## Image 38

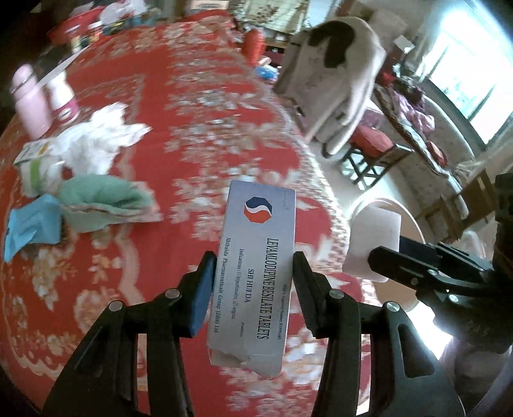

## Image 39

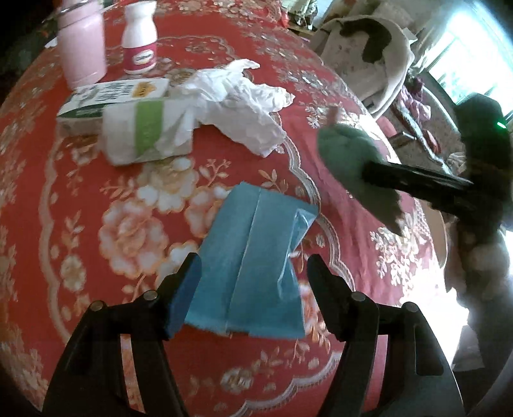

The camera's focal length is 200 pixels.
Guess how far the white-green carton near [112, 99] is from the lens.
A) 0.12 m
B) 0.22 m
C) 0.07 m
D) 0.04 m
A
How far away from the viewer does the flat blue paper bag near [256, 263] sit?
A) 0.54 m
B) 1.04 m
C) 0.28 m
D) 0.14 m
D
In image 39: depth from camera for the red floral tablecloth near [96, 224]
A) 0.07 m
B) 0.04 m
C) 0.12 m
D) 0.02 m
C
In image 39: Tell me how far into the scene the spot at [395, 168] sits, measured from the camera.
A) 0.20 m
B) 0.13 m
B
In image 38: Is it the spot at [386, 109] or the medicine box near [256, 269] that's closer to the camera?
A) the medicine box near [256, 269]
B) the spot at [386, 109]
A
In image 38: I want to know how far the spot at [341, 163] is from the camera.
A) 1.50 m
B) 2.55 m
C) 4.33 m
A
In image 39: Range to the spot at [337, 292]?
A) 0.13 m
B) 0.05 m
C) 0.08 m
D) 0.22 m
C
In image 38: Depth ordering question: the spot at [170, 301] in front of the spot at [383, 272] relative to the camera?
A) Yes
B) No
A
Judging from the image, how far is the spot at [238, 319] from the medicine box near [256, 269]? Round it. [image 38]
0.03 m
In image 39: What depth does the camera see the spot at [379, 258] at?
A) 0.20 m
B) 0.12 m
A
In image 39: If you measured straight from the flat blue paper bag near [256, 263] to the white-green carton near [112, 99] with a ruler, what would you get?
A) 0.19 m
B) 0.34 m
A
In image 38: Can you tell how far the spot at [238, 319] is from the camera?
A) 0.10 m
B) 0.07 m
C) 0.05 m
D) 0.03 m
A
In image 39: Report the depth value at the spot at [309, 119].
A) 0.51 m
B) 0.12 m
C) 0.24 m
C
